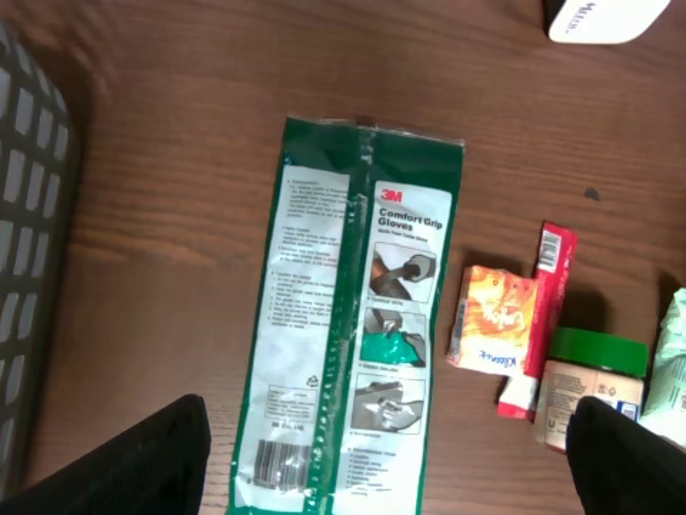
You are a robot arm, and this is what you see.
Question: Is the jar to the right of the robot's fingers? True or false?
Answer: True

Question: In image terms, is the needed movement of the orange box at pixel (493,316) to the left or to the right to align it with the gripper?
Answer: left

Question: Would the fingertips overshoot the orange box at pixel (493,316) if the gripper advanced 10 centimetres? True or false?
Answer: False

